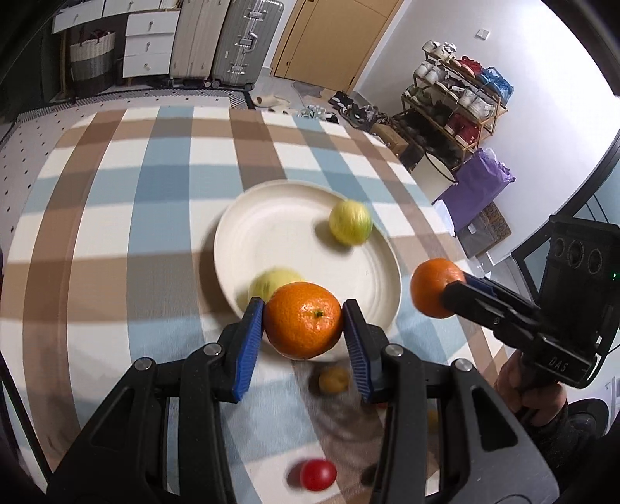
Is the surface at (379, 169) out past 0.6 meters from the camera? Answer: no
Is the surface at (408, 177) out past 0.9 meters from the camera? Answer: no
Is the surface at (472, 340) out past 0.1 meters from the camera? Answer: yes
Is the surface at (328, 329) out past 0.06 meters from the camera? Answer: yes
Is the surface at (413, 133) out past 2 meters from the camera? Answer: no
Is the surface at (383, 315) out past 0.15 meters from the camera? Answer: yes
